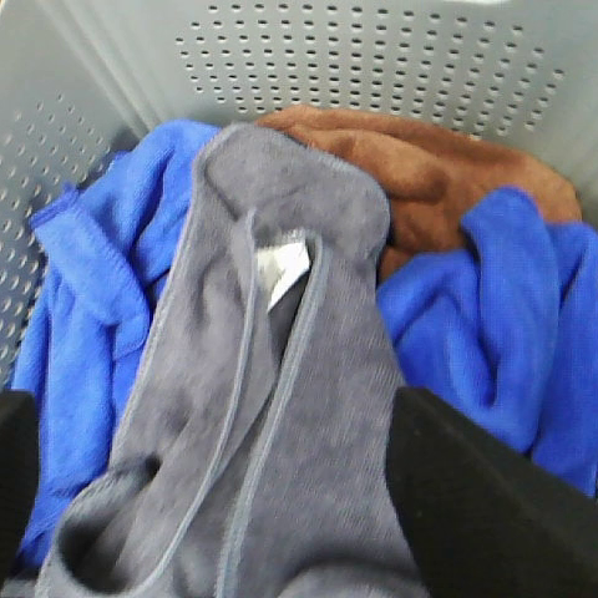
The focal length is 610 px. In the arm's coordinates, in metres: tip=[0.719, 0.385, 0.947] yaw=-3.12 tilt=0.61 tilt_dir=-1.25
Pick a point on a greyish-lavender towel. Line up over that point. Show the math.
Greyish-lavender towel: at (264, 411)
Going straight down, the gripper lands at: (262, 422)
Gap right in the image ≈ 0.000 m
Gap up in the image ≈ 0.004 m
Image right, in the arm's axes = (cos(yaw), sin(yaw)) = (cos(-3.12), sin(-3.12)) = (-1.000, -0.022)
Image up, in the arm's axes = (-sin(yaw), cos(yaw)) = (0.022, -1.000)
Move = gap right × image right + gap up × image up = 0.000 × (-1.000, -0.022) + 0.004 × (0.022, -1.000) = (0.000, -0.004) m
New position = tip + move = (0.719, 0.385) + (0.000, -0.004) = (0.719, 0.381) m
Distance to move = √(0.000² + (-0.004)²) = 0.004 m
Lined up before the move (within 0.02 m)? 0.004 < 0.02, so yes
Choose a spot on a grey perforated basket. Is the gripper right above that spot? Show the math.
Grey perforated basket: at (3, 236)
Going straight down, the gripper lands at: (262, 422)
Gap right in the image ≈ -0.109 m
Gap up in the image ≈ 0.074 m
Image right, in the arm's axes = (cos(yaw), sin(yaw)) = (cos(-3.12), sin(-3.12)) = (-1.000, -0.022)
Image up, in the arm's axes = (-sin(yaw), cos(yaw)) = (0.022, -1.000)
Move = gap right × image right + gap up × image up = -0.109 × (-1.000, -0.022) + 0.074 × (0.022, -1.000) = (0.111, -0.072) m
New position = tip + move = (0.719, 0.385) + (0.111, -0.072) = (0.830, 0.313) m
Distance to move = √(0.111² + (-0.072)²) = 0.132 m
Lined up (within 0.02 m)? 0.132 ≥ 0.02, so no
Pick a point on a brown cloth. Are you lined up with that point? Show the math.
Brown cloth: at (414, 175)
Going straight down, the gripper lands at: (262, 422)
Gap right in the image ≈ 0.068 m
Gap up in the image ≈ 0.119 m
Image right, in the arm's axes = (cos(yaw), sin(yaw)) = (cos(-3.12), sin(-3.12)) = (-1.000, -0.022)
Image up, in the arm's axes = (-sin(yaw), cos(yaw)) = (0.022, -1.000)
Move = gap right × image right + gap up × image up = 0.068 × (-1.000, -0.022) + 0.119 × (0.022, -1.000) = (-0.065, -0.120) m
New position = tip + move = (0.719, 0.385) + (-0.065, -0.120) = (0.654, 0.265) m
Distance to move = √((-0.065)² + (-0.120)²) = 0.136 m
Lined up (within 0.02 m)? 0.136 ≥ 0.02, so no
